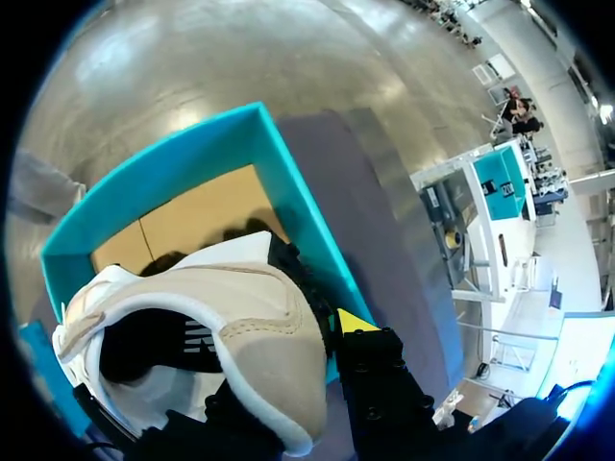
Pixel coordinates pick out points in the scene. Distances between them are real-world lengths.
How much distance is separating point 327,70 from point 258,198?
174.8cm

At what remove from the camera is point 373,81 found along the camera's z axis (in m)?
1.512

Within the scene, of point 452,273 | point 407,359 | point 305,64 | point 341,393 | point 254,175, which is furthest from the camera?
point 305,64

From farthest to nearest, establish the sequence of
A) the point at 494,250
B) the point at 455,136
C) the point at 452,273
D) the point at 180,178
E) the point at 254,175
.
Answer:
1. the point at 455,136
2. the point at 452,273
3. the point at 494,250
4. the point at 254,175
5. the point at 180,178

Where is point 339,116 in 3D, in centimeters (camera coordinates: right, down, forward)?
(3.9, -25.2, 37.2)

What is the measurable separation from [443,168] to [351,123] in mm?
674

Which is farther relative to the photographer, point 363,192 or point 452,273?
point 452,273

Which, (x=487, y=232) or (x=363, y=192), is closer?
(x=363, y=192)

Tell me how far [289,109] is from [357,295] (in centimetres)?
137.5

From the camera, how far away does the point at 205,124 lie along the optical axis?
150 mm

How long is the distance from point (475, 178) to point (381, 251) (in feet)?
2.223

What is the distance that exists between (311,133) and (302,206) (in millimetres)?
220

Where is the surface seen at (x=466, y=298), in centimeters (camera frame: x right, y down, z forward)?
(86.4, 36.9, 93.4)

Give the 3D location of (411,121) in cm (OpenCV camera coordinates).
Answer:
(89.0, -112.7, 161.1)

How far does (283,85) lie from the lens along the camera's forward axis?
3.876ft

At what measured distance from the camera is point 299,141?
33.4 cm

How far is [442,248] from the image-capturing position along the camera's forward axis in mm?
1025

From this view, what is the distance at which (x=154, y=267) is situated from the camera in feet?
0.744

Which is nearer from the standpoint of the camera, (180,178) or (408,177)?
(180,178)

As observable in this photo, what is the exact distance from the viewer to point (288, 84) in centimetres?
119.6

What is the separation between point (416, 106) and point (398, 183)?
2.027 m

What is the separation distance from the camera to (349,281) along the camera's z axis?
0.629 ft

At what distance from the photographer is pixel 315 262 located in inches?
9.47
